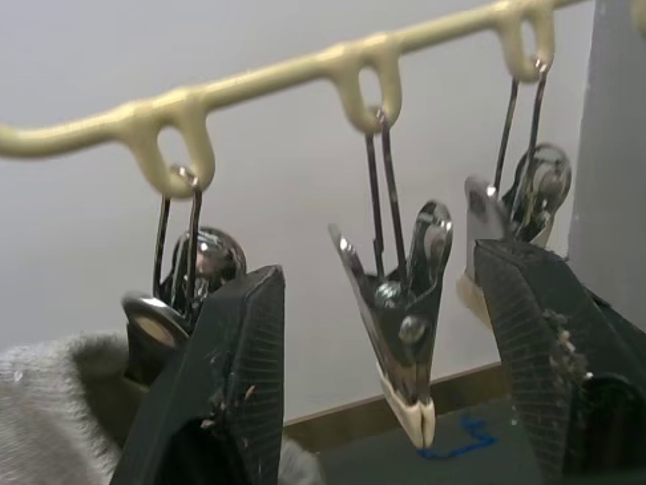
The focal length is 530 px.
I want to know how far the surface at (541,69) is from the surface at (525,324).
Roughly 8.9 cm
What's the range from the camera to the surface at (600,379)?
Roughly 6.3 cm
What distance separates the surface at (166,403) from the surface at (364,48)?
Roughly 8.8 cm
